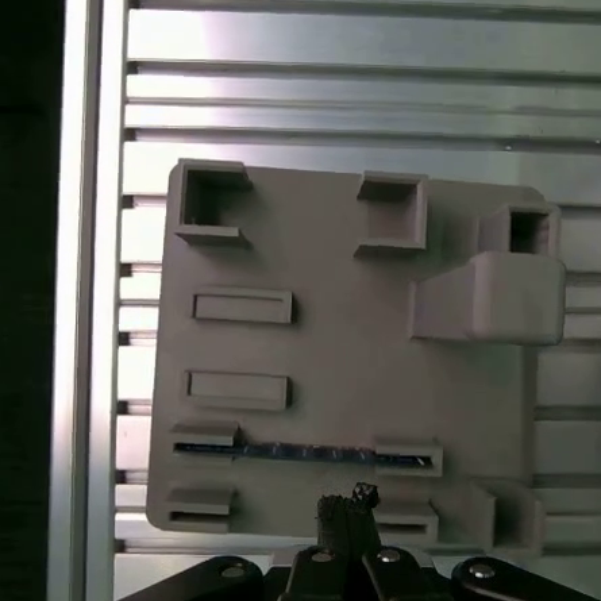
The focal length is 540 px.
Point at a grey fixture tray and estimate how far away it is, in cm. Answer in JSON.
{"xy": [354, 319], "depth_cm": 30.3}
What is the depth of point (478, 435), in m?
0.304
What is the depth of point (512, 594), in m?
0.096
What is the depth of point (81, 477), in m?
0.308
